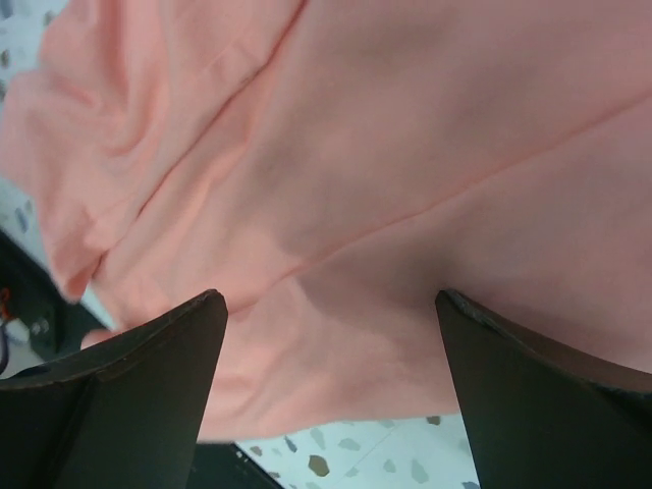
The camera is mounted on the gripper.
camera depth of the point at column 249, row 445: 10.6 inches
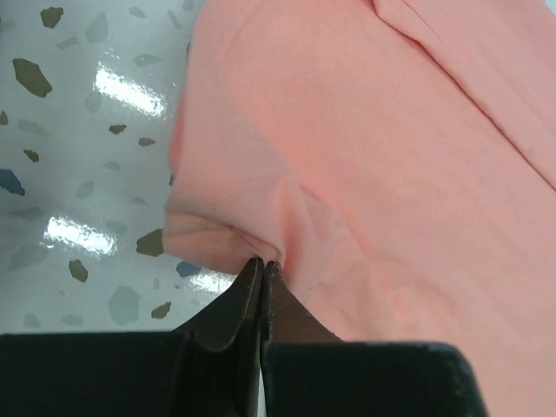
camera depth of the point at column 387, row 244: 9.8 inches
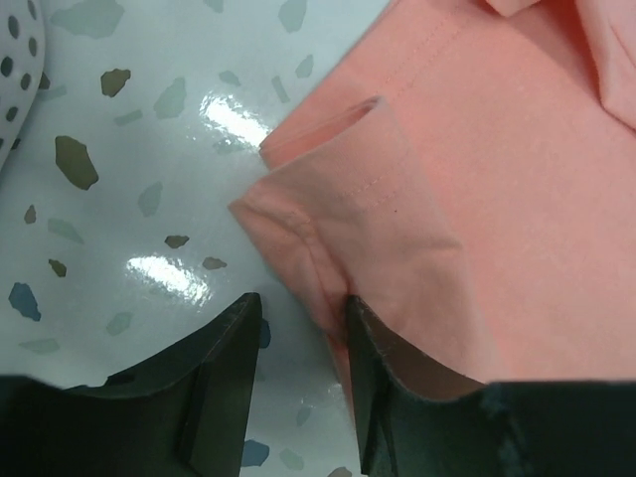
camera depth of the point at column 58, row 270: 5.7 inches
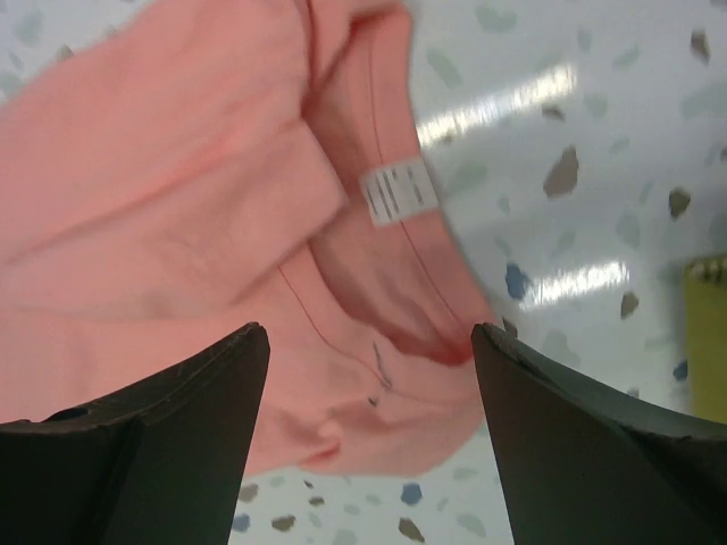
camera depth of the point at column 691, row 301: 7.0 inches
